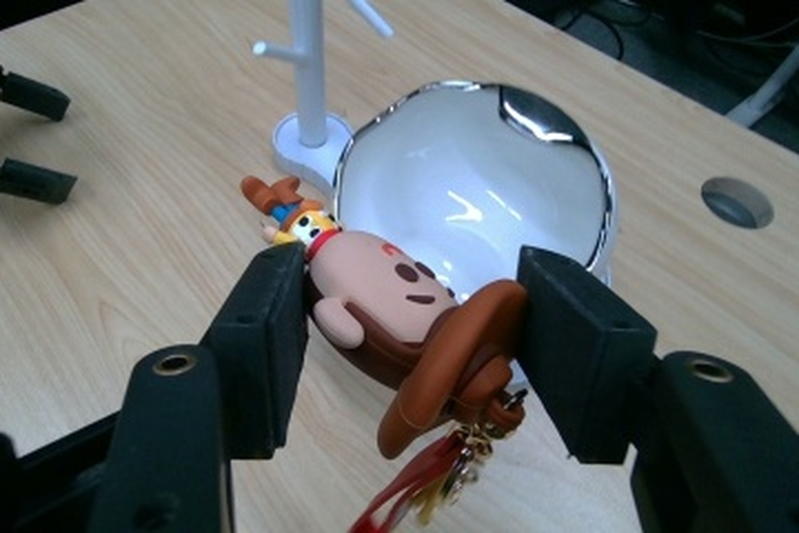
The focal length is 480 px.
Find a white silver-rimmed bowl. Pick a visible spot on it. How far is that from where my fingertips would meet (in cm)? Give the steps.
Where the fingertips would meet: at (410, 294), depth ≈ 11.2 cm
White silver-rimmed bowl: at (471, 176), depth ≈ 27.6 cm
Forward = object depth − fingertip depth = 27.6 − 11.2 = 16.4 cm
Right of the fingertips ≈ 4.8 cm
Down from the fingertips ≈ -5.8 cm
Distance = √(forward² + right² + down²) = √(16.4² + 4.8² + (-5.8)²) = 18.0 cm
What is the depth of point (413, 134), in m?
0.26
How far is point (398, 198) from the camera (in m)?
0.28
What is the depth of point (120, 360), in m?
0.27
